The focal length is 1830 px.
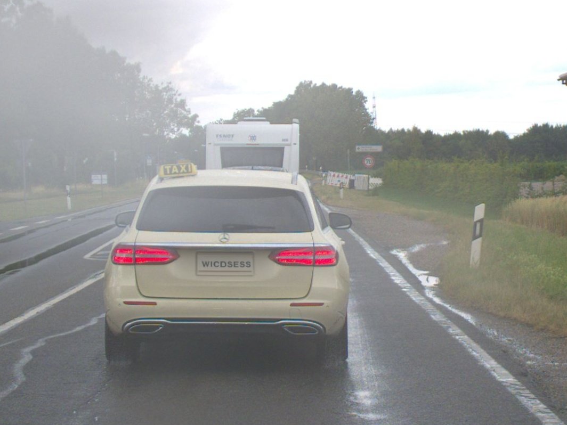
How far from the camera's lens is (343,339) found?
12999mm

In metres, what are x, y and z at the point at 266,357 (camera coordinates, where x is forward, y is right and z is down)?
(12.68, -0.12, 1.00)

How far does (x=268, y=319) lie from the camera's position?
12.6 metres

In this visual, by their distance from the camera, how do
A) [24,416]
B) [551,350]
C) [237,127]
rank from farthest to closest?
[237,127], [551,350], [24,416]

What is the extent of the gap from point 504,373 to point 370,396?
4.23 feet

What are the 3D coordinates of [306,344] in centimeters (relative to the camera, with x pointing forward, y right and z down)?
(1281, 16, 92)

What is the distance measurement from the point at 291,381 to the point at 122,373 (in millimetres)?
1376

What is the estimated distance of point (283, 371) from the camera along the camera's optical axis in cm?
1282

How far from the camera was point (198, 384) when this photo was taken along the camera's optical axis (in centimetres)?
1252

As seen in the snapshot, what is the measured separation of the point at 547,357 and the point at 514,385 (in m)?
2.46

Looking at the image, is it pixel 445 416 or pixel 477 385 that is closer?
pixel 445 416

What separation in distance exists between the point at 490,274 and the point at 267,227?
31.2 ft

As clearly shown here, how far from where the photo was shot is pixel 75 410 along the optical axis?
11.5 metres

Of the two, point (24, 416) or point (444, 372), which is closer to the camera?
point (24, 416)

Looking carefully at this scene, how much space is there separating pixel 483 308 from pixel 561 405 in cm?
771

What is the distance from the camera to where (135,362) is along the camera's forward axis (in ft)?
43.0

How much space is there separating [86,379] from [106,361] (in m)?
0.31

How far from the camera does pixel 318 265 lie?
41.9ft

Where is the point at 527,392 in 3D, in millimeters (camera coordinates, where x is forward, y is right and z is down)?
(12110, 1611, 1184)

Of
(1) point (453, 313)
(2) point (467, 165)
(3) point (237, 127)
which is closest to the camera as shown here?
(1) point (453, 313)

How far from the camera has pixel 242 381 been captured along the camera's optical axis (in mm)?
12731

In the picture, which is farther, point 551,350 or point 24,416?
point 551,350

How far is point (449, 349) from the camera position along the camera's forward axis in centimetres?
1498
